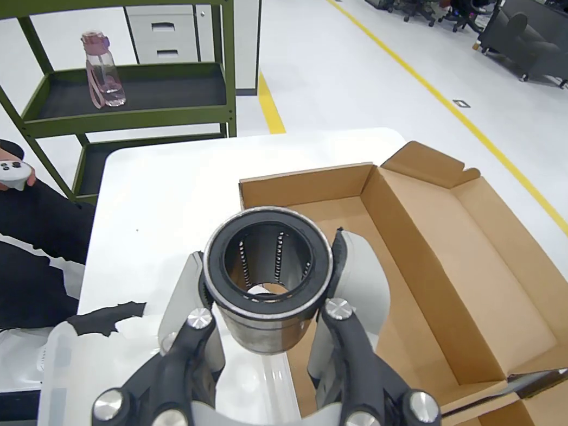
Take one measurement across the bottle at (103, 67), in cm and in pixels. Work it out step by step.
Physical span ≈ 9.2 cm
Endpoints: (87, 73), (114, 65)
Apparent span = √((114 - 87)² + (73 - 65)²) = 28 px
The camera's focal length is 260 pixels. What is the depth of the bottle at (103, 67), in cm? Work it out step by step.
Depth = focal length · physical span / apparent span = 260 · 9.2 / 28 = 85.4 cm
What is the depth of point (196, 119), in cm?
83.7
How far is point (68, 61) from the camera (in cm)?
182.7
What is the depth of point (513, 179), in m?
1.423
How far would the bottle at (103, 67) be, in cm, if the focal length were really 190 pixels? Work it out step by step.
Depth = focal length · physical span / apparent span = 190 · 9.2 / 28 = 62.4 cm
